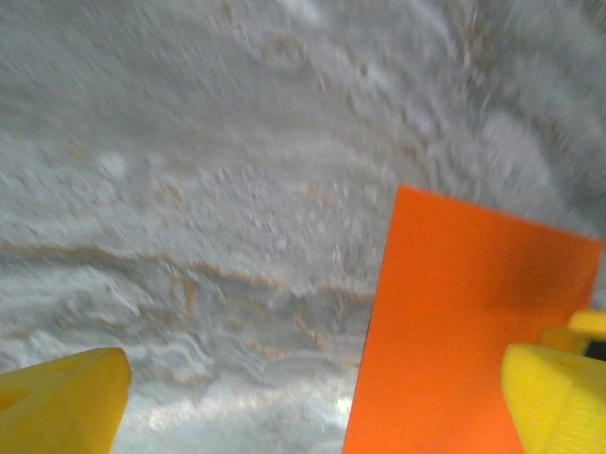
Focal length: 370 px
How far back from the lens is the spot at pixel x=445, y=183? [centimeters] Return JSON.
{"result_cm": 22.1}
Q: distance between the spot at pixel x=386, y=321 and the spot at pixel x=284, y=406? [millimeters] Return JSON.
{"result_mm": 73}
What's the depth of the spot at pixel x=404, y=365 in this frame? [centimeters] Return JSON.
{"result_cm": 22.3}
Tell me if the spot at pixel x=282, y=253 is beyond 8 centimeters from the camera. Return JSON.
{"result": true}
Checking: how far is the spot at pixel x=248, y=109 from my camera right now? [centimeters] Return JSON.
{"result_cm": 17.4}
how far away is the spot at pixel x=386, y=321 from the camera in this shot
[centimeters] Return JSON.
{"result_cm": 21.5}
